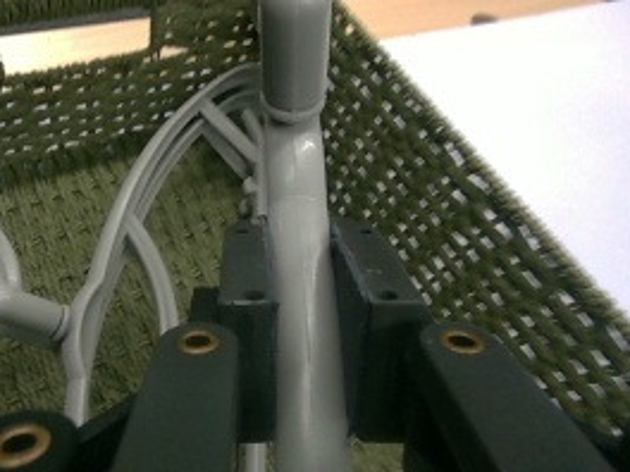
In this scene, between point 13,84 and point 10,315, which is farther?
point 13,84

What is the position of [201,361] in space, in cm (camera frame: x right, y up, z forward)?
(-1.5, -1.6, 6.6)

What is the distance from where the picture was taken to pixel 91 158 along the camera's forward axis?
310 millimetres

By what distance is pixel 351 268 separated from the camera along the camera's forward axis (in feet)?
0.295

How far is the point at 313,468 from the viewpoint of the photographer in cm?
8.3

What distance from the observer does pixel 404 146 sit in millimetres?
272

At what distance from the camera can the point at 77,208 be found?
288mm

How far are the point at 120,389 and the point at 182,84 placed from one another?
186 mm

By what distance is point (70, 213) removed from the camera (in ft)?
0.935

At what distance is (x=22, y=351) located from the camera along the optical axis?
23.6 centimetres

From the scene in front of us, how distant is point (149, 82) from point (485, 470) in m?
0.297

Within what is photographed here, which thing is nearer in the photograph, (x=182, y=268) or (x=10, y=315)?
(x=10, y=315)

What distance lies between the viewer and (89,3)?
0.238 metres

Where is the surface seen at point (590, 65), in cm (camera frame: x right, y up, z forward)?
(29.2, 18.3, 58.3)

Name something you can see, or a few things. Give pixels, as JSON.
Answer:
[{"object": "grey hanger", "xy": [299, 234]}]

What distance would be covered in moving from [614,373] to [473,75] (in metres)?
0.355

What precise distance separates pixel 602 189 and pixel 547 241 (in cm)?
28.5

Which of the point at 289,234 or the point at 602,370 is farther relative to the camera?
the point at 602,370
